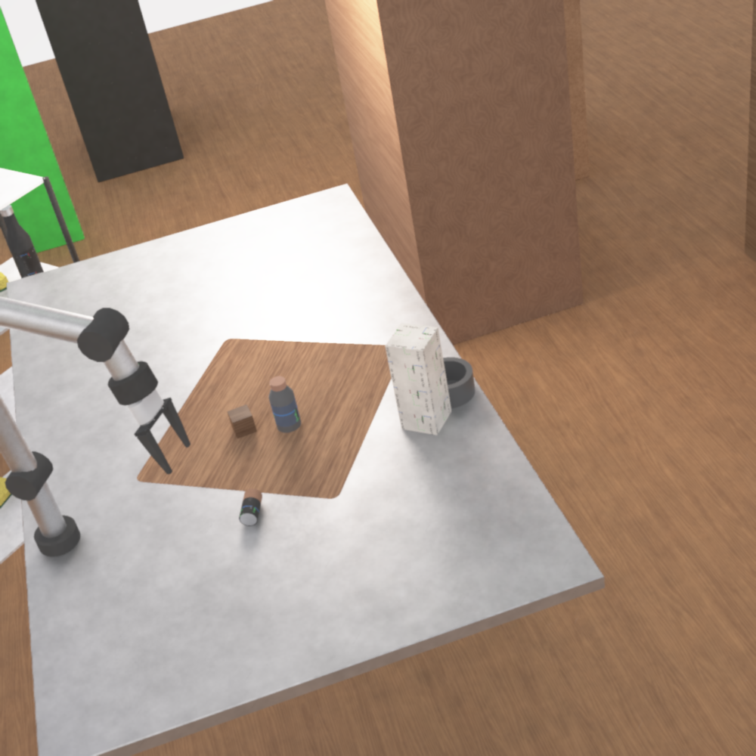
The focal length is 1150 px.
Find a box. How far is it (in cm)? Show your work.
Location: (419, 378)
Edges: (409, 324), (427, 433)
Size in the image = √((427 - 409)² + (433 - 324)²) = 110 px
Actual size ≈ 21.0 cm
Distance from the camera = focal length · actual size / size in the image = 1150 · 21.0 / 110 = 219.5 cm
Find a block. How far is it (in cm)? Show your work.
Location: (242, 421)
Edges: (237, 407), (247, 434)
Size in the image = √((247 - 237)² + (434 - 407)²) = 29 px
Actual size ≈ 5.5 cm
Distance from the camera = focal length · actual size / size in the image = 1150 · 5.5 / 29 = 218.1 cm
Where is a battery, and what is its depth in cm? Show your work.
Location: (250, 507)
Edges: (247, 524), (254, 489)
Size in the image = √((254 - 247)² + (524 - 489)²) = 36 px
Actual size ≈ 6.6 cm
Distance from the camera = focal length · actual size / size in the image = 1150 · 6.6 / 36 = 210.8 cm
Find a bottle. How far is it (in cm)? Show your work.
Location: (283, 405)
Edges: (276, 376), (291, 431)
Size in the image = √((291 - 276)² + (431 - 376)²) = 57 px
Actual size ≈ 11.4 cm
Distance from the camera = focal length · actual size / size in the image = 1150 · 11.4 / 57 = 230.0 cm
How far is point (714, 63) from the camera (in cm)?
475.2
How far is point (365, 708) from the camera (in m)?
2.479
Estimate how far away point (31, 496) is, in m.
1.945
